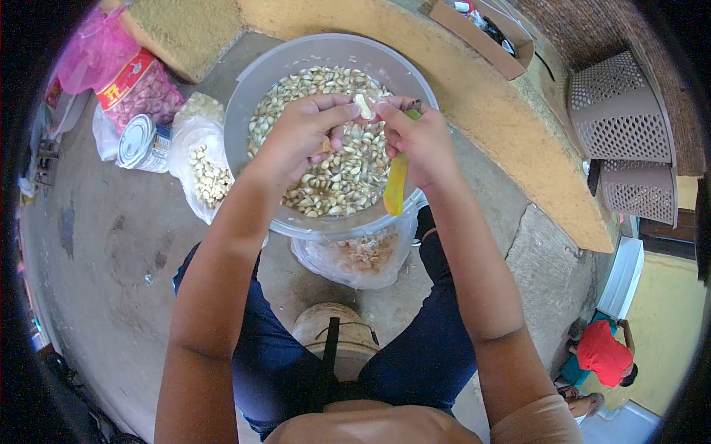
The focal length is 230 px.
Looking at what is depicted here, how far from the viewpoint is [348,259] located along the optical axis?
616 mm

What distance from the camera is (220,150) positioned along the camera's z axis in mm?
527

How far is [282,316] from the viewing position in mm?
719

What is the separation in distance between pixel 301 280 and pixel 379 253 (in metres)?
0.301

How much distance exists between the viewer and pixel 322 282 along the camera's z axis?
2.443 ft

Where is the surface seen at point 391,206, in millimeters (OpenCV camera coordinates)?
(34, -29, 292)

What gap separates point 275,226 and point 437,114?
419mm

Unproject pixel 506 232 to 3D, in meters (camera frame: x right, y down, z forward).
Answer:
(0.644, 0.020, 0.897)

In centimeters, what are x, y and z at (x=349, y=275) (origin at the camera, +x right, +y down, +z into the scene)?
(-4.0, 12.4, 59.7)

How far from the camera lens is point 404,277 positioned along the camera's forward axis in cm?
80.1

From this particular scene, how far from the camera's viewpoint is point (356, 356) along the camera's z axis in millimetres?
432

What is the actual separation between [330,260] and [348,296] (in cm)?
20.9

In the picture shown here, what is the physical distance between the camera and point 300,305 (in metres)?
0.732

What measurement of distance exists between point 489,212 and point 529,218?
0.304 m

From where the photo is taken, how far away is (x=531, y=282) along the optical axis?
3.072 feet

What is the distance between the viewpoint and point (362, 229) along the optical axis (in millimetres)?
538
